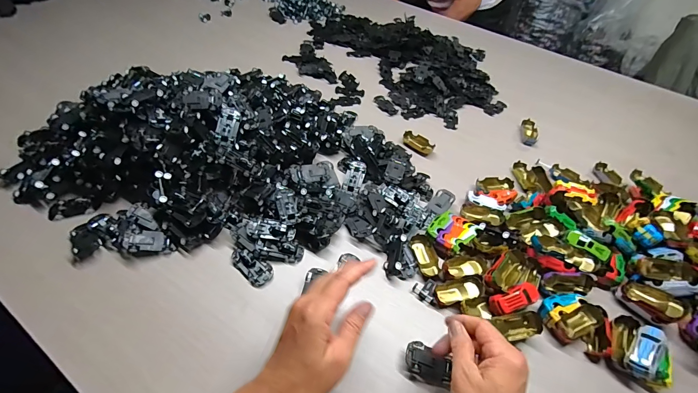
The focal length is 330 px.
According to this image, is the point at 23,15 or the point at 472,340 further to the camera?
the point at 23,15

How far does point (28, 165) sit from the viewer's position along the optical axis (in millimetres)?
538

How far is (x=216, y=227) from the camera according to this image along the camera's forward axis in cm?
46.5

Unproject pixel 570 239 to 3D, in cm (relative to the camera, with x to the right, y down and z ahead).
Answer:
(33.0, 6.3, 49.2)

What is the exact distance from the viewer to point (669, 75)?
150.9 centimetres

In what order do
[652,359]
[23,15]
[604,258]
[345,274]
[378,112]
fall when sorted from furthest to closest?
[23,15]
[378,112]
[604,258]
[652,359]
[345,274]

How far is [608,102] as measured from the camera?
830 mm

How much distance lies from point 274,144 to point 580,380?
0.514 metres

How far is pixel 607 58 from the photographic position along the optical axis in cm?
179.8

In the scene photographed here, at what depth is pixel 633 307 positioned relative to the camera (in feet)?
1.471

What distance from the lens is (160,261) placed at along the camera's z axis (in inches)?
17.59

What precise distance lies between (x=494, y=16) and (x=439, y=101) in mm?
868

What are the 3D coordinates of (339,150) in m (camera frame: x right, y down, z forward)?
(-0.018, -0.086, 0.614)

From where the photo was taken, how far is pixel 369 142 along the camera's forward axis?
0.593 meters

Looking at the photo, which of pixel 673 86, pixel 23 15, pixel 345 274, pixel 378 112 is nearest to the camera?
pixel 345 274

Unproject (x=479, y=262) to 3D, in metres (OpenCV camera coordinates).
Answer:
(0.184, 0.093, 0.468)

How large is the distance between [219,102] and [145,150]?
128mm

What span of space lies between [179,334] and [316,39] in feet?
2.519

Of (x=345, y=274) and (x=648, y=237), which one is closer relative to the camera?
(x=345, y=274)

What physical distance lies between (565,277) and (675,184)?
0.457 metres

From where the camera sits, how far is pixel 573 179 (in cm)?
60.8

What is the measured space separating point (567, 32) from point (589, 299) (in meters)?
2.023

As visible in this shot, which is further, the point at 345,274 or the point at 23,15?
the point at 23,15
